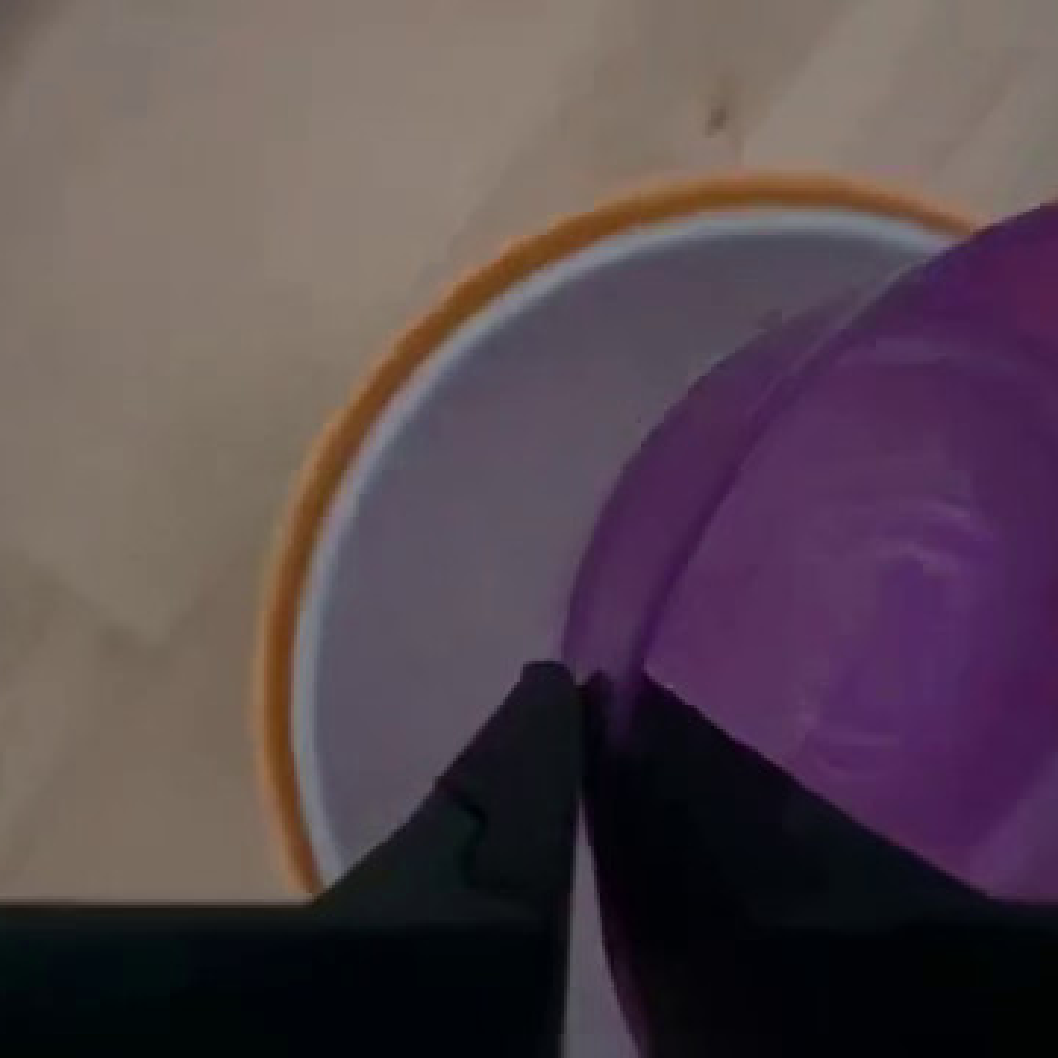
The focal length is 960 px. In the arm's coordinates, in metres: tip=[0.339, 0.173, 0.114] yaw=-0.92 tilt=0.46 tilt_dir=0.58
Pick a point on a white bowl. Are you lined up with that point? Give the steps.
White bowl: at (445, 501)
Going straight down, the gripper lands at: (534, 672)
Error right in the image ≈ -0.019 m
Error up in the image ≈ 0.031 m
Image right, in the arm's axes = (cos(yaw), sin(yaw)) = (cos(-0.92), sin(-0.92)) = (0.606, -0.796)
Image up, in the arm's axes = (-sin(yaw), cos(yaw)) = (0.796, 0.606)
Move = error right × image right + error up × image up = -0.019 × (0.606, -0.796) + 0.031 × (0.796, 0.606) = (0.013, 0.034) m
Target = tip + move = (0.339, 0.173) + (0.013, 0.034) = (0.352, 0.207) m
Length of the move = √(0.013² + 0.034²) = 0.036 m
Lined up (within 0.02 m)? 0.036 ≥ 0.02, so no
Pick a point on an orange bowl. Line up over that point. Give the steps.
Orange bowl: at (330, 474)
Going straight down, the gripper lands at: (534, 672)
Error right in the image ≈ -0.037 m
Error up in the image ≈ 0.033 m
Image right, in the arm's axes = (cos(yaw), sin(yaw)) = (cos(-0.92), sin(-0.92)) = (0.606, -0.796)
Image up, in the arm's axes = (-sin(yaw), cos(yaw)) = (0.796, 0.606)
Move = error right × image right + error up × image up = -0.037 × (0.606, -0.796) + 0.033 × (0.796, 0.606) = (0.004, 0.049) m
Target = tip + move = (0.339, 0.173) + (0.004, 0.049) = (0.343, 0.222) m
Length of the move = √(0.004² + 0.049²) = 0.049 m
Lined up already (within 0.02 m)? 0.049 ≥ 0.02, so no
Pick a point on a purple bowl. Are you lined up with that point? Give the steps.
Purple bowl: at (941, 559)
Going straight down, the gripper lands at: (534, 672)
Error right in the image ≈ 0.051 m
Error up in the image ≈ 0.018 m
Image right, in the arm's axes = (cos(yaw), sin(yaw)) = (cos(-0.92), sin(-0.92)) = (0.606, -0.796)
Image up, in the arm's axes = (-sin(yaw), cos(yaw)) = (0.796, 0.606)
Move = error right × image right + error up × image up = 0.051 × (0.606, -0.796) + 0.018 × (0.796, 0.606) = (0.045, -0.030) m
Target = tip + move = (0.339, 0.173) + (0.045, -0.030) = (0.384, 0.143) m
Length of the move = √(0.045² + (-0.030)²) = 0.054 m
Lined up (within 0.02 m)? 0.054 ≥ 0.02, so no
